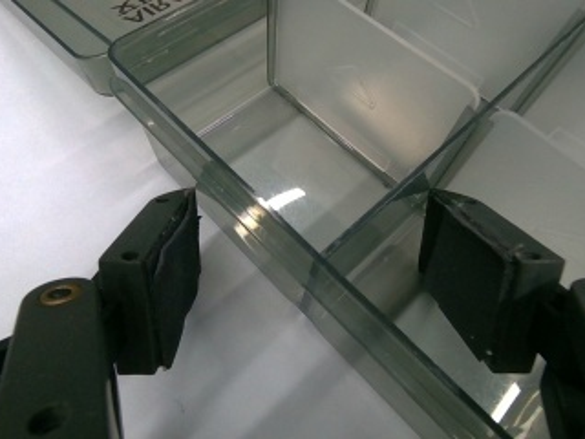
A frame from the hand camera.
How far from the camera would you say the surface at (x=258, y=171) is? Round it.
12 centimeters
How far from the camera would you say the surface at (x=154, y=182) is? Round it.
12 centimeters
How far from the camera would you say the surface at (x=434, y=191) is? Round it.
9 centimeters
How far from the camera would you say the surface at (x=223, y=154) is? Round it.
12 centimeters
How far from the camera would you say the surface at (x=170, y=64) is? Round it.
10 centimeters
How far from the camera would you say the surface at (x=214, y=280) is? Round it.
10 centimeters
